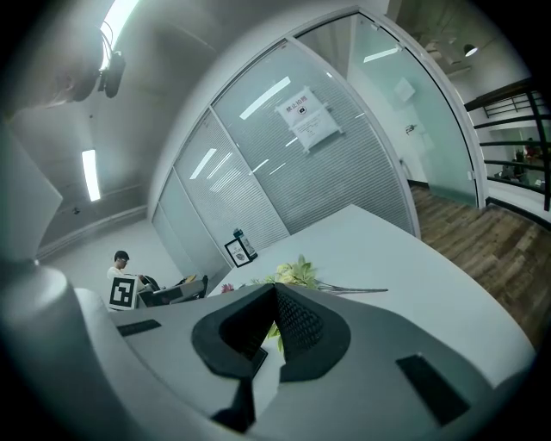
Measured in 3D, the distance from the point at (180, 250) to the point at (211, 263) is 1.02 meters.
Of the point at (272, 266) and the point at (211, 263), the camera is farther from the point at (211, 263).
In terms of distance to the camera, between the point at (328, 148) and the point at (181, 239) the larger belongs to the point at (181, 239).
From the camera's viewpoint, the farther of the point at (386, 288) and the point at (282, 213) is the point at (282, 213).
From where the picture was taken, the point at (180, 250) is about 2.39 meters away.
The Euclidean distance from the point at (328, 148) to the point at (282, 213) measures 0.69 meters.
